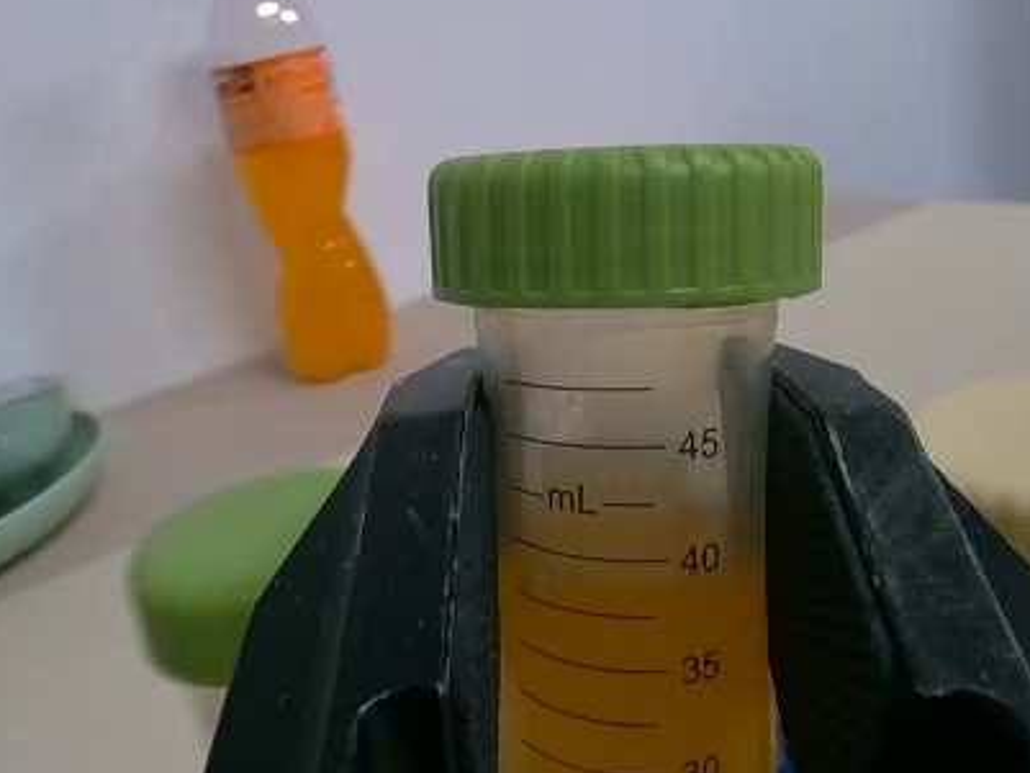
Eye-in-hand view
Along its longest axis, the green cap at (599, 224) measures 31 mm.
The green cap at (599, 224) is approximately 12 mm in width.
